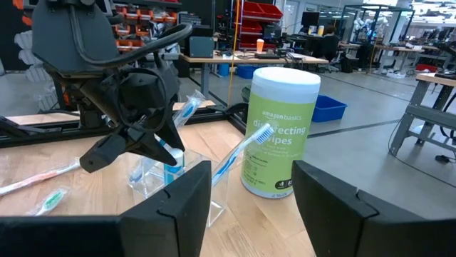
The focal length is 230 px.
Operator: lateral delta fingertips to the green wipes canister at (x=286, y=88)
[metres] Answer in JSON. Positive means right.
Robot: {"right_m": 0.069}
Operator: With 0.3m more along my pointing direction, would I still be short of the green wipes canister at (x=286, y=88)? Answer in JSON.
Robot: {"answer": false}
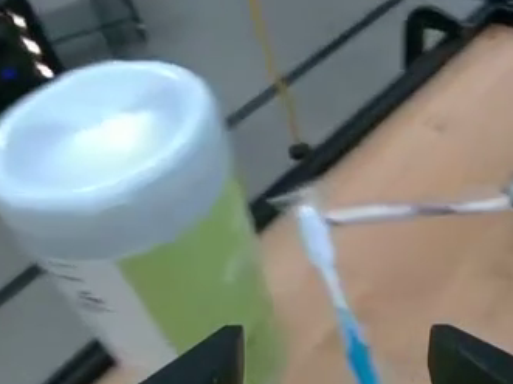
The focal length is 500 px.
Operator: lateral delta fingertips to the white cap at (x=106, y=157)
[metres] Answer in JSON. Use signs: + is right.
Robot: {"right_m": -0.082}
Operator: With 0.06m more along my pointing direction, would I still be short of the toothbrush at (x=312, y=226)? Answer in JSON.
Robot: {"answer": true}
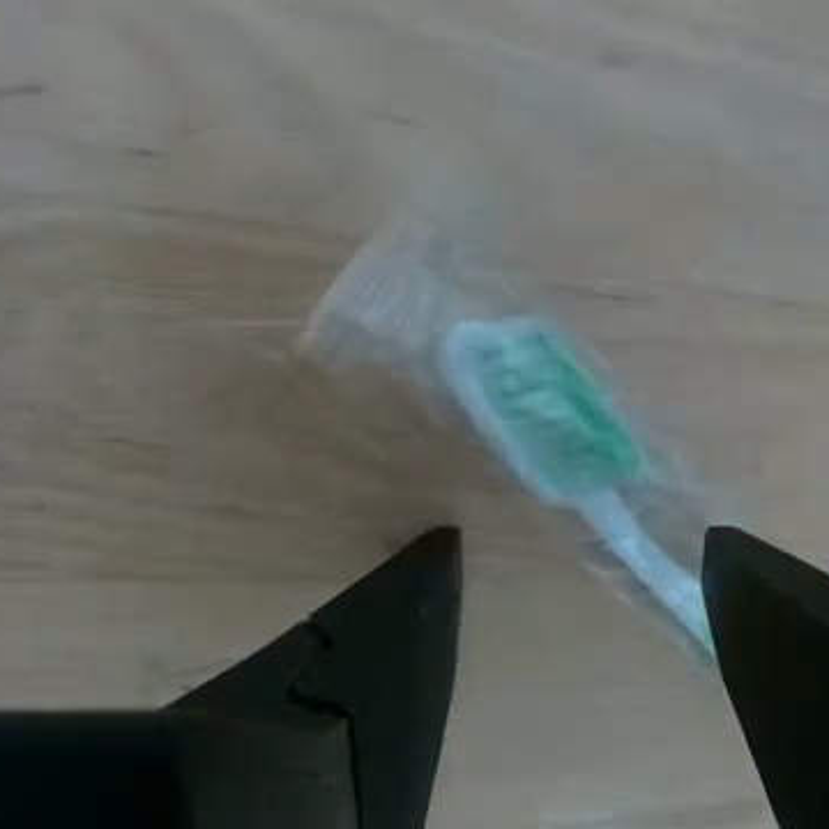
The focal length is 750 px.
Operator: lateral delta fingertips to the toothbrush at (x=540, y=411)
[metres] Answer in JSON. Positive means right.
Robot: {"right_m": -0.006}
